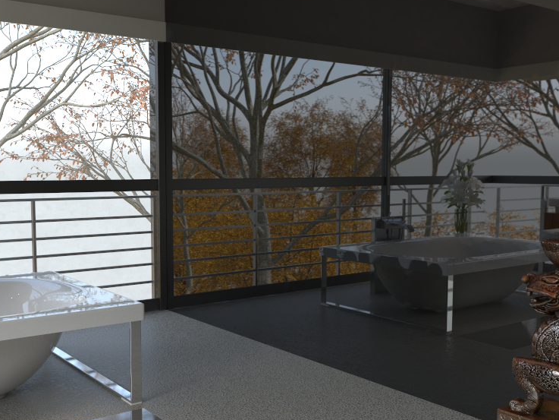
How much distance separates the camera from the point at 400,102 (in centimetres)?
350

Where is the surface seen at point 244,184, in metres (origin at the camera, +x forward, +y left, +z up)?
(4.60, 0.24, 0.18)

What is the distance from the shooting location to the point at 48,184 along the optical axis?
4.88 m

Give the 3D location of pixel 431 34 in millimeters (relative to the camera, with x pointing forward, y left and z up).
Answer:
(3325, -737, 849)

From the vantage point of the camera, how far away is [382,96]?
11.8ft

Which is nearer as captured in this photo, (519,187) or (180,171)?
(519,187)

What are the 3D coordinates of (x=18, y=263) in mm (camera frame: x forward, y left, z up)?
(6299, 2493, -507)

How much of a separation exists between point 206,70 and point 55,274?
184 cm

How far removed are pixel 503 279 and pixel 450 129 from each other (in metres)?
0.74

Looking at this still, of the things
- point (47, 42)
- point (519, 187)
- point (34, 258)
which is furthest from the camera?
point (34, 258)

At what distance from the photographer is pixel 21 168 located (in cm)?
640

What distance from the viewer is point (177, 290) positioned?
5390mm

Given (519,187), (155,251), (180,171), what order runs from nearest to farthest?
(519,187)
(180,171)
(155,251)

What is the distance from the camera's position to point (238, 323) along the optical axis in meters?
4.72

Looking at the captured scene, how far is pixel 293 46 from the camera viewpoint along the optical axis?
4.14 m

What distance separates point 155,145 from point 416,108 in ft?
22.1

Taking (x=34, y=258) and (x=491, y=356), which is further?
(x=34, y=258)

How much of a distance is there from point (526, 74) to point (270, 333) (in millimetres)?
2318

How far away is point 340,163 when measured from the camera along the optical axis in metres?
3.86

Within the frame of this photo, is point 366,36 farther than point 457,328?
Yes

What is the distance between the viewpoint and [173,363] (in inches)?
158

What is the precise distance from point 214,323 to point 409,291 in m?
1.93

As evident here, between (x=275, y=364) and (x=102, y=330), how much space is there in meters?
1.49
